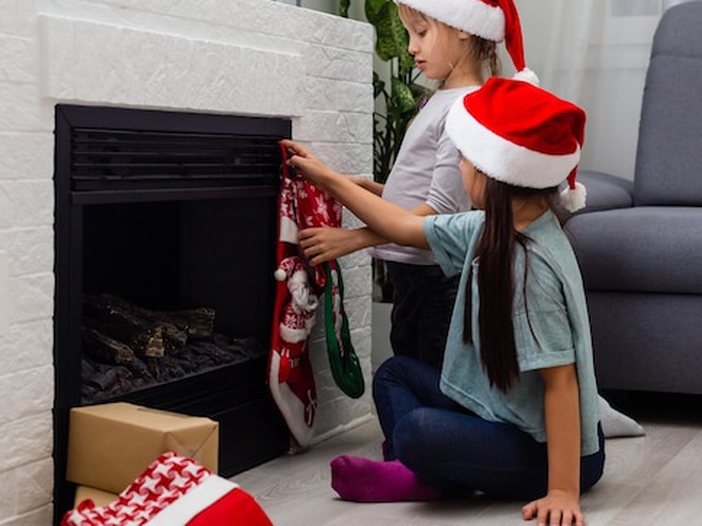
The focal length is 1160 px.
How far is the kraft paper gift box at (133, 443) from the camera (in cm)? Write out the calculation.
Opposite edges: (67, 447), (218, 447)
Physical span ≈ 23.7 cm
Apparent span = 218 − 67 = 151 px
Depth = focal length × physical span ÷ apparent span = 1160 × 23.7 ÷ 151 = 182.1 cm
